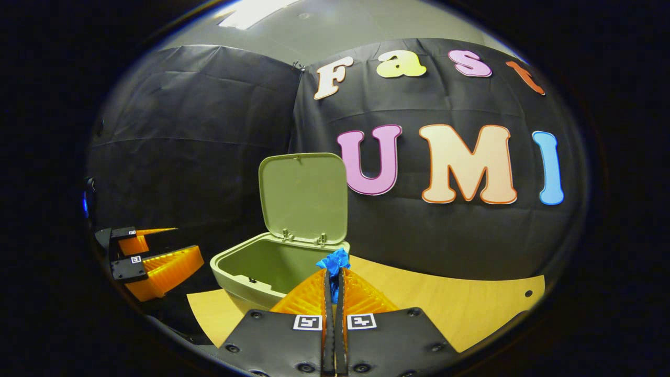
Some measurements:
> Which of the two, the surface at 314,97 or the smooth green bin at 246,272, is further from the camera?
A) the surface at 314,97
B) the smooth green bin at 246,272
A
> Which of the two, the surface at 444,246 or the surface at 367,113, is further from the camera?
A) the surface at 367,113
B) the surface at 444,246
A
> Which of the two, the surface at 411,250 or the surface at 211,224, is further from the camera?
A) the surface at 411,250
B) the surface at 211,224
B
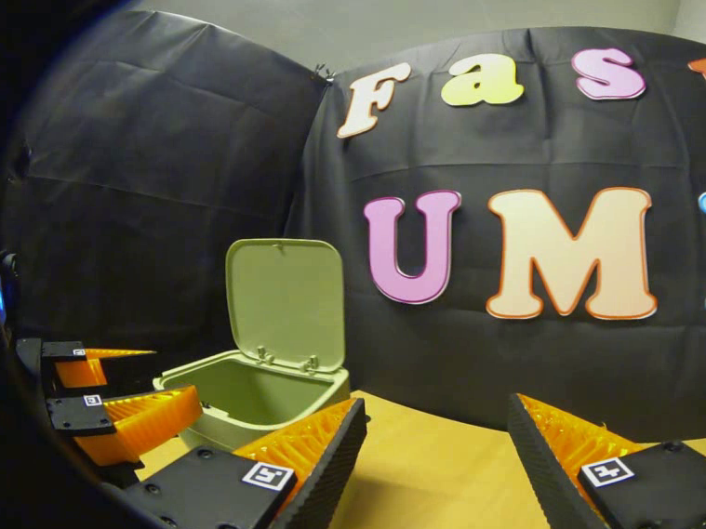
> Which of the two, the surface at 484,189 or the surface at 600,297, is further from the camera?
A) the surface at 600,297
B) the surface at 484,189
B
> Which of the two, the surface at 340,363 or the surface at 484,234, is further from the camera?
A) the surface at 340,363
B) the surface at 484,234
B
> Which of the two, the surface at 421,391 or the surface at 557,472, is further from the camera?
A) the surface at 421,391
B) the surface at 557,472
A
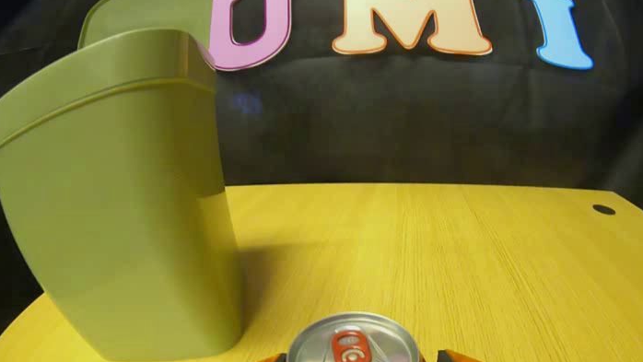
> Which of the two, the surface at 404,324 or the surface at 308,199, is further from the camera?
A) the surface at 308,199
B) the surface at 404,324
A
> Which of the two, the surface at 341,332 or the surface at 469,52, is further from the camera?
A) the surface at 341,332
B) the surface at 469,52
B
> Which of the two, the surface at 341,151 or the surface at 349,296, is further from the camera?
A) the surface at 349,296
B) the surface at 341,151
B
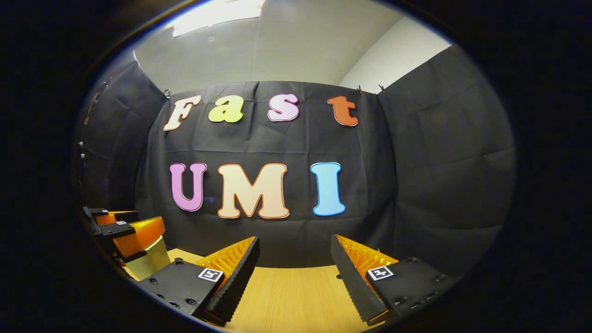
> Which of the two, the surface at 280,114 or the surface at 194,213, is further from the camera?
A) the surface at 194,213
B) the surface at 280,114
B
